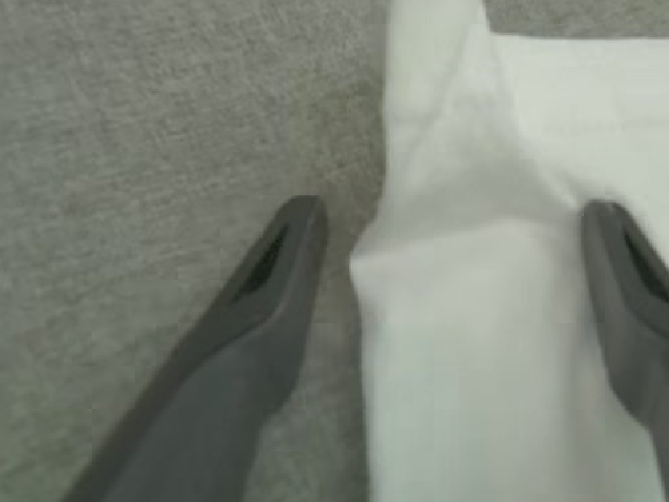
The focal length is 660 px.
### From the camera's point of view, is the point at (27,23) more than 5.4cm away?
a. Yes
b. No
a

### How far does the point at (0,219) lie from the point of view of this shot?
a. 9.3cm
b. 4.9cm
a

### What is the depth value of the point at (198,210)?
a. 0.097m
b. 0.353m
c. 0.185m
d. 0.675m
a

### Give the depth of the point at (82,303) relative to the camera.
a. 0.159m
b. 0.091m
b

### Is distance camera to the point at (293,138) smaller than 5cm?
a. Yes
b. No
b

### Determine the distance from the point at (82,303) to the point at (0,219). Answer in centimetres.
1.6cm.

